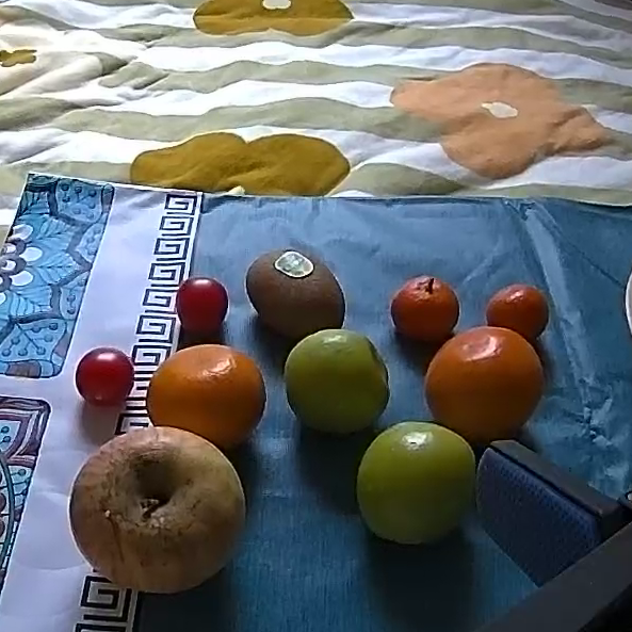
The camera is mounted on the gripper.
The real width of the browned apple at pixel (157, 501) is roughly 7 cm.
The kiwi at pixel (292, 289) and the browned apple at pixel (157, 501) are 17 cm apart.
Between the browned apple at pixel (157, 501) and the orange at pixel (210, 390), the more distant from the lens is the orange.
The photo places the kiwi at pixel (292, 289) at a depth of 44 cm.
